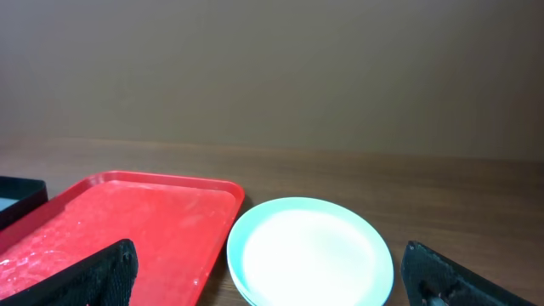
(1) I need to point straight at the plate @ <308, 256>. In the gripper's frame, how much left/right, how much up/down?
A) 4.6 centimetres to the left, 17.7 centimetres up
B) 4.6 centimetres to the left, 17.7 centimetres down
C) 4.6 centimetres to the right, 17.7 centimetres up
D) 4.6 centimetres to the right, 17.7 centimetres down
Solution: D
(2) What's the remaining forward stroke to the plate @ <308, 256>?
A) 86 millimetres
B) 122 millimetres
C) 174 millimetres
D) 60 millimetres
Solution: C
